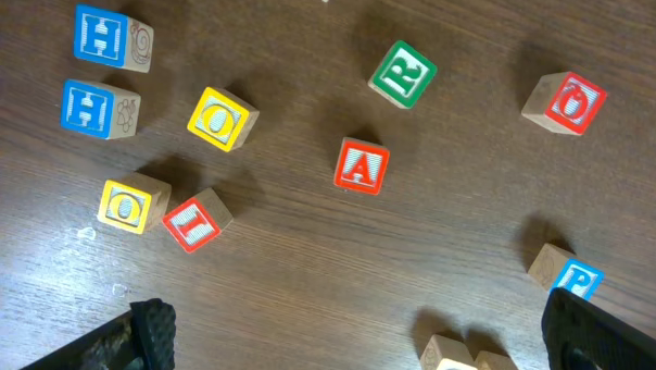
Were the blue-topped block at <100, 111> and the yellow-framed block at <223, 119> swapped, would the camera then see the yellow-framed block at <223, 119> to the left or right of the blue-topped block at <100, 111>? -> left
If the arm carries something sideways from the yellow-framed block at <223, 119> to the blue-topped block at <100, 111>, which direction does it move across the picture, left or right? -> left
